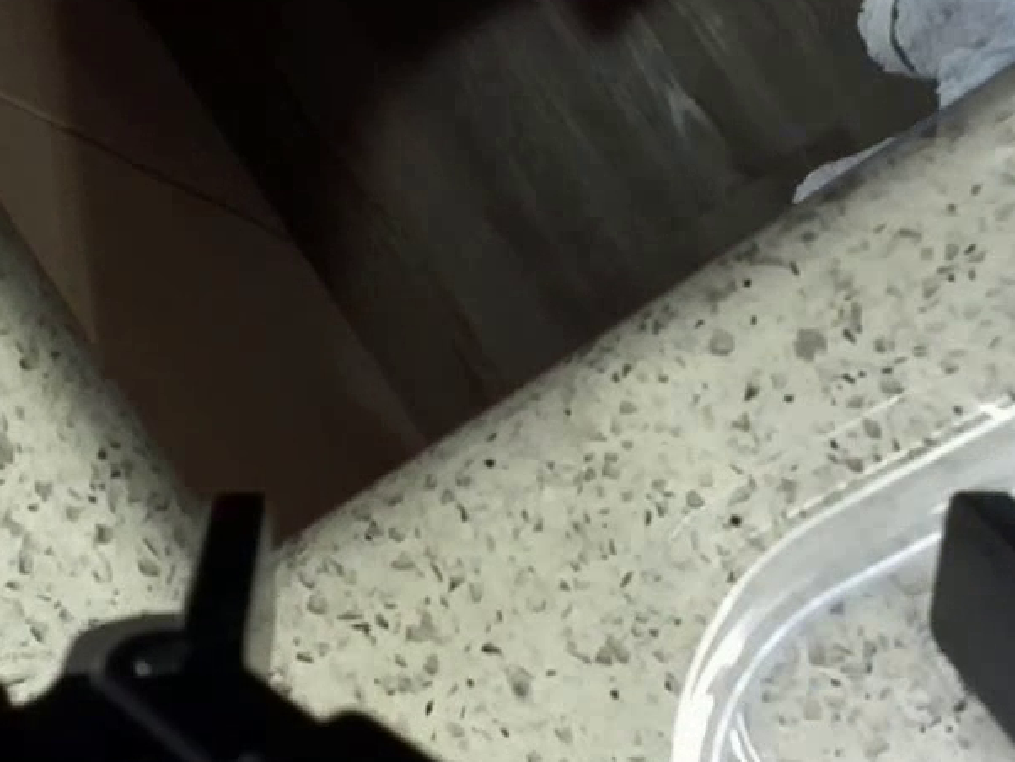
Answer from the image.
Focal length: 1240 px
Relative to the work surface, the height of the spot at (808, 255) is 0.0 cm.
